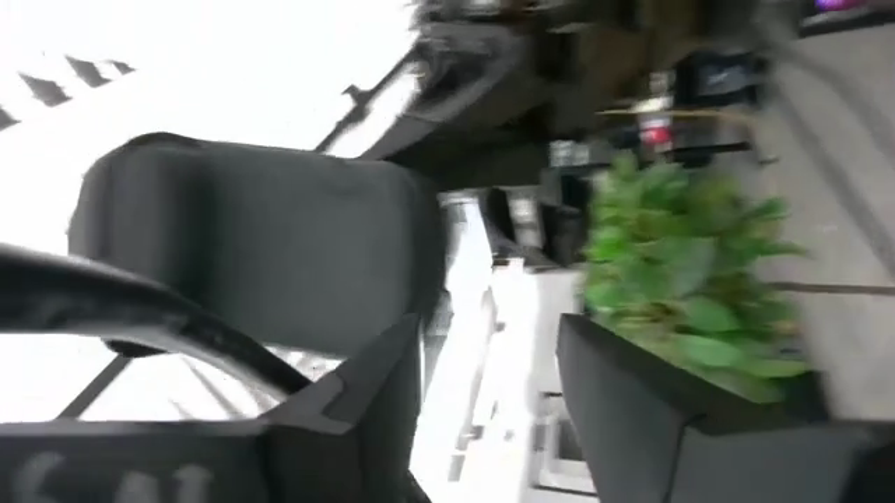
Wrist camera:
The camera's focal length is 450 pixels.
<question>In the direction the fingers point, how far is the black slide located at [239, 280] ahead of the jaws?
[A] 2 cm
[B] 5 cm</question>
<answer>[B]</answer>
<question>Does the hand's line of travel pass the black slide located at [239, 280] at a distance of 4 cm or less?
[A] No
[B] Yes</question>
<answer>[A]</answer>
